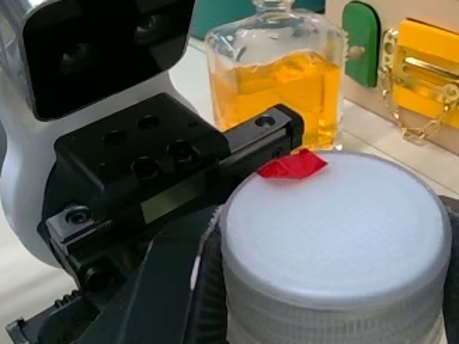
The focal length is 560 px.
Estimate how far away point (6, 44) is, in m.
0.110
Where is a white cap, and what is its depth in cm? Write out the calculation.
Location: (337, 253)
Endpoints: (225, 277), (444, 277)
Size in pixels = 444 − 225 = 219 px
True size ≈ 3.3 cm
Depth = focal length × true size ÷ size in pixels = 560 × 3.3 ÷ 219 = 8.4 cm
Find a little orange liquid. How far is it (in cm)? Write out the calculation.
Location: (302, 79)
Endpoints: (214, 99), (338, 99)
Size in pixels = 338 − 214 = 124 px
True size ≈ 9.5 cm
Depth = focal length × true size ÷ size in pixels = 560 × 9.5 ÷ 124 = 42.9 cm
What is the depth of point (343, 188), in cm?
9.2
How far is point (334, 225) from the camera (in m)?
0.086
